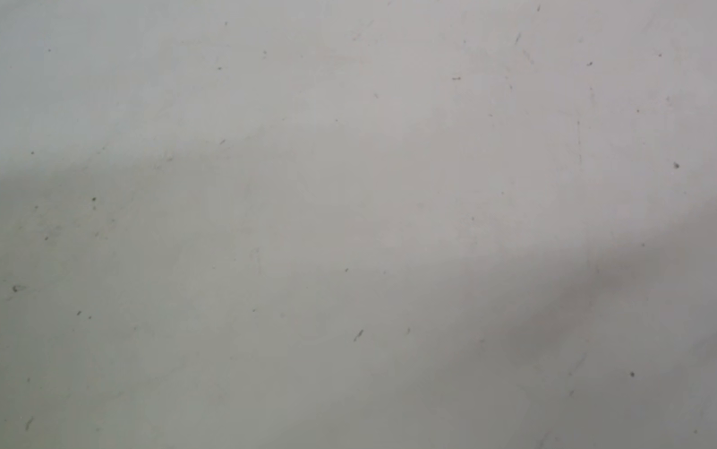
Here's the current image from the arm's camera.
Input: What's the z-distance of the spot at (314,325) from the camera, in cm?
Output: Roughly 18.7 cm
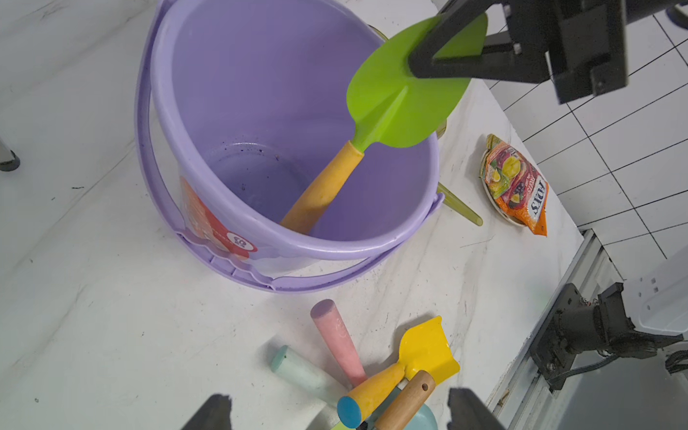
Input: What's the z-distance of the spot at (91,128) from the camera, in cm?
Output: Roughly 30.3 cm
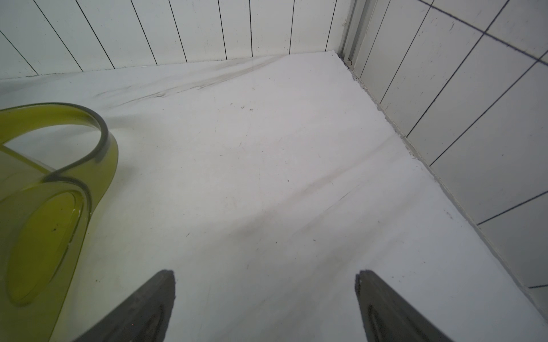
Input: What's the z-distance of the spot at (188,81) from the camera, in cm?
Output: Roughly 31.0 cm
